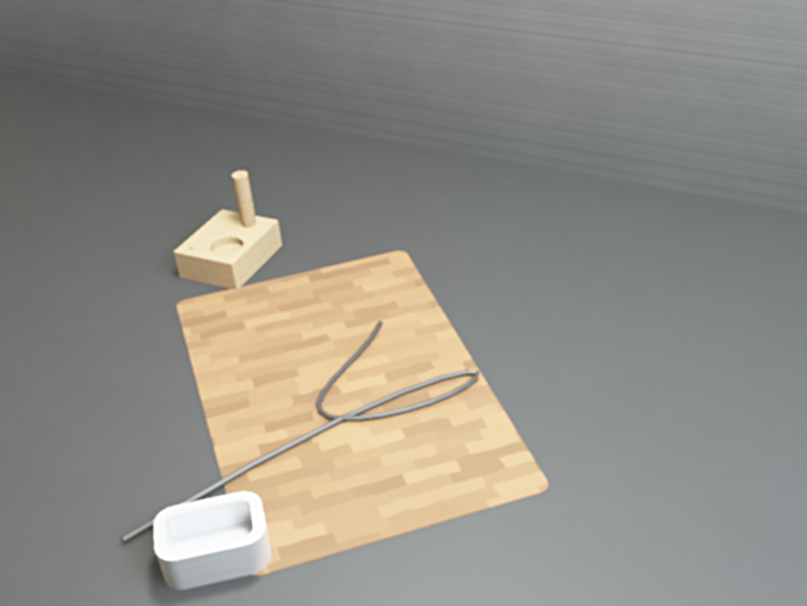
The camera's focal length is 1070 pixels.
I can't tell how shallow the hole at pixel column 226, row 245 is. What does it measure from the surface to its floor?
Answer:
about 0.9cm
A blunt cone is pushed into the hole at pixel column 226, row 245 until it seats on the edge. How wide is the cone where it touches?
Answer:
about 3.6cm
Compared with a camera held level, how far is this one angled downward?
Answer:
about 35 degrees
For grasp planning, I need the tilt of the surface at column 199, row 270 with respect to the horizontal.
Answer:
about 90 degrees
